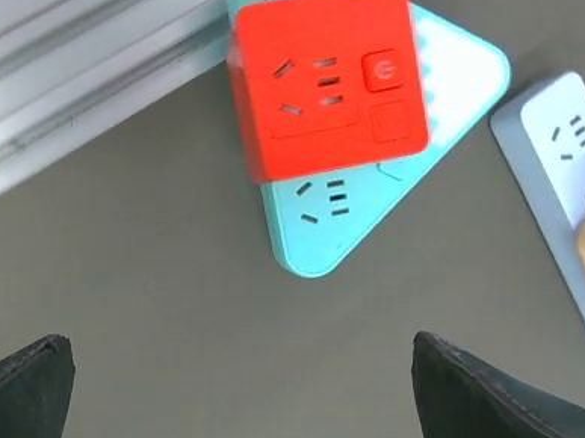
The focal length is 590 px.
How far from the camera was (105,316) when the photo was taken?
0.265 metres

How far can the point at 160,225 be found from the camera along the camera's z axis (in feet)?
0.900

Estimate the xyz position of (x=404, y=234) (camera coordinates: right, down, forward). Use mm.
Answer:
(58, 9, 320)

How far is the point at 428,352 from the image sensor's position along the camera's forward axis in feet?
0.452

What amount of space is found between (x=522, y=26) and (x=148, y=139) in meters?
0.216

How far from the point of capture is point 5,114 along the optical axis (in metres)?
0.265

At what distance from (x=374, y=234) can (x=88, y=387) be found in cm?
16.2

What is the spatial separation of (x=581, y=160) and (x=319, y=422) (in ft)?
0.633

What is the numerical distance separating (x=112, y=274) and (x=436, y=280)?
172mm

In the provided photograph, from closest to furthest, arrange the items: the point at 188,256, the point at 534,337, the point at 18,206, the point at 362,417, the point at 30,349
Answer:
the point at 30,349 < the point at 18,206 < the point at 188,256 < the point at 362,417 < the point at 534,337

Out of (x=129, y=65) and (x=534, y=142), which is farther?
(x=534, y=142)

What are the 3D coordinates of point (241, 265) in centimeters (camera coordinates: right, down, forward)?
(-2.6, 2.3, 28.8)

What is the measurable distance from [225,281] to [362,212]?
0.241ft

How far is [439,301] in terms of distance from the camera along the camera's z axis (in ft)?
1.076

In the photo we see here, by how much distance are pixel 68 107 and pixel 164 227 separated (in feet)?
0.233

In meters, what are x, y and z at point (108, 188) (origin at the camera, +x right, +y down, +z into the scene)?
(-0.084, -0.014, 0.266)

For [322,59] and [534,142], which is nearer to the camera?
[322,59]

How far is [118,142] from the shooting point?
10.53 inches

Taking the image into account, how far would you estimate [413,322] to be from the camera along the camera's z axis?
0.322 meters

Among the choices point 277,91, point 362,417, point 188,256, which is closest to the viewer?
point 277,91

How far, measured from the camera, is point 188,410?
0.278 metres

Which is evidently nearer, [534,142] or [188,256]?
[188,256]

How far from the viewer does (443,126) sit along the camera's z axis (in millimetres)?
269
